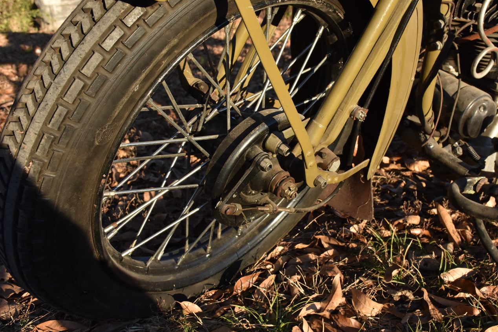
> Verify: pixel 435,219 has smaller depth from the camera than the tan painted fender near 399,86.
no
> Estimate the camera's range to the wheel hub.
0.756 m
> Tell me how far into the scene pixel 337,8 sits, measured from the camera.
0.789 m
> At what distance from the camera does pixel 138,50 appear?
0.654 m
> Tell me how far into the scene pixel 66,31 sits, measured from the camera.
0.647 m
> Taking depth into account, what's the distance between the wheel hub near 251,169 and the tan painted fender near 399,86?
0.234 m
